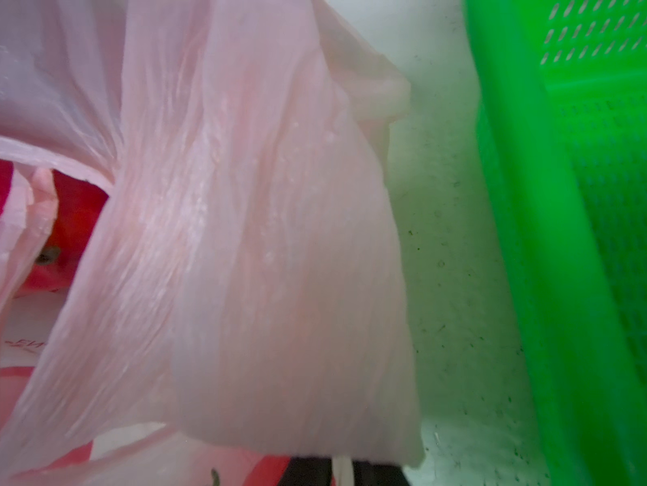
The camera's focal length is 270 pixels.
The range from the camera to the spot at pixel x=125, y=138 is 97 mm.
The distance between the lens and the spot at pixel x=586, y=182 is 148 mm.
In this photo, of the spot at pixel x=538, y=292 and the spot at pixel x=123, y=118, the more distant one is the spot at pixel x=123, y=118.
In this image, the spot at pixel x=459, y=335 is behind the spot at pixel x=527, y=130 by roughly 79 mm.
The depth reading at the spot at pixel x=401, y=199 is 171 mm.
